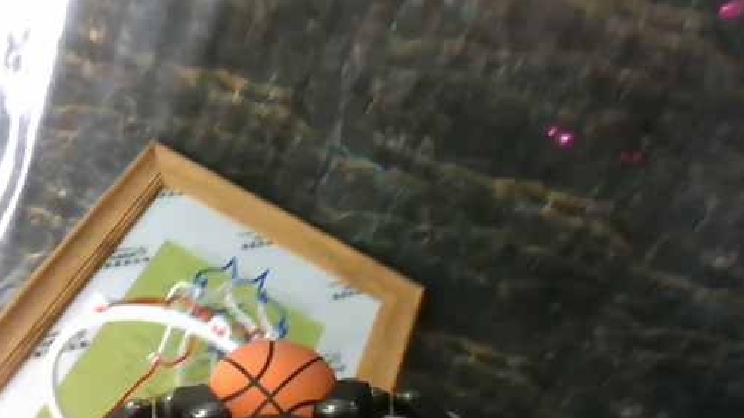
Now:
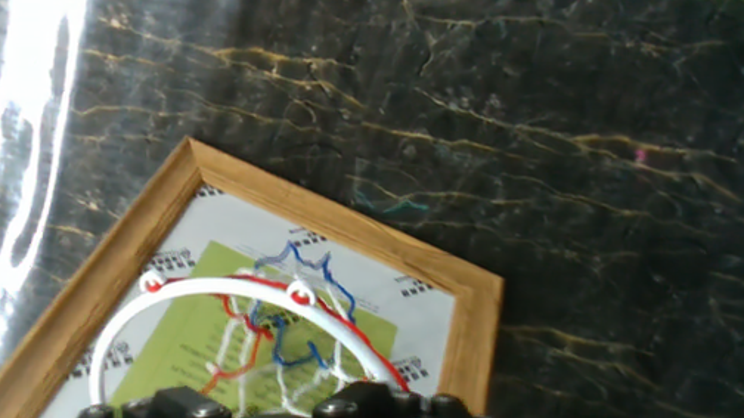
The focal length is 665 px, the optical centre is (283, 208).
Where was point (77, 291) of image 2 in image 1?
[42, 286]
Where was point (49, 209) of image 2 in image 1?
[21, 191]
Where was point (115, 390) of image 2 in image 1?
[69, 369]
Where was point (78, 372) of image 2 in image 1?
[38, 353]
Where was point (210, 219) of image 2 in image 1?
[168, 220]
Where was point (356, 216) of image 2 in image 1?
[299, 228]
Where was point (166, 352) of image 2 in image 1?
[117, 338]
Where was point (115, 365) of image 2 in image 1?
[72, 348]
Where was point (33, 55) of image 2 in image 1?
[15, 52]
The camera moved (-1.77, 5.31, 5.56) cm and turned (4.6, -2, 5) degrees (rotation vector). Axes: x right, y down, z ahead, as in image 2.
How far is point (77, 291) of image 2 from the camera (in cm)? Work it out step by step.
Match in image 1: (42, 286)
Lens distortion: small
With the camera's turn undone = (42, 286) rotated by (-4.6, 2, -5) degrees = (75, 359)
Shift in y = 359 - 291 = 68 px
Pixels from centre = 359 - 208 = 151 px
Depth = (focal length × move down - pixels from centre × move ahead) / shift = (665 × 5.31 - 151 × 5.56) / 68 = (3531.15 - 839.56) / 68 = 2691.59 / 68 = 39.6 cm
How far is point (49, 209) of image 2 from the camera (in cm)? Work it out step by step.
Match in image 1: (21, 191)
Lens distortion: small
With the camera's turn undone = (21, 191) rotated by (-4.6, 2, -5) degrees = (49, 266)
Shift in y = 266 - 209 = 57 px
Pixels from centre = 266 - 208 = 58 px
Depth = (focal length × move down - pixels from centre × move ahead) / shift = (665 × 5.31 - 58 × 5.56) / 57 = (3531.15 - 322.48) / 57 = 3208.67 / 57 = 56.3 cm
